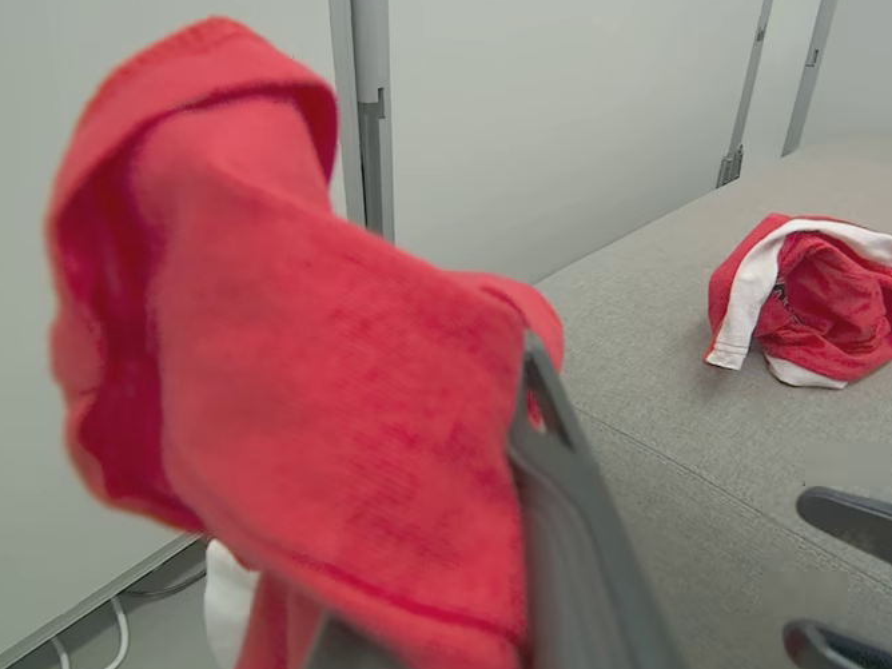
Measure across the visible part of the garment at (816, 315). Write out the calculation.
Actual size: about 12.5 cm
Opposite edges: (798, 385), (841, 221)
Size in pixels = sqrt((841 - 798)^2 + (385 - 221)^2) = 170 px
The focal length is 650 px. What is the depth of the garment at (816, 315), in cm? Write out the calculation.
Depth = focal length * actual size / size in pixels = 650 * 12.5 / 170 = 47.8 cm
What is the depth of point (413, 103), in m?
0.750
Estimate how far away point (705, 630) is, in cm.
44.9
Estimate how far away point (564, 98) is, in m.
0.965
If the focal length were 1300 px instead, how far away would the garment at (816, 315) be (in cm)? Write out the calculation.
Depth = focal length * actual size / size in pixels = 1300 * 12.5 / 170 = 95.6 cm
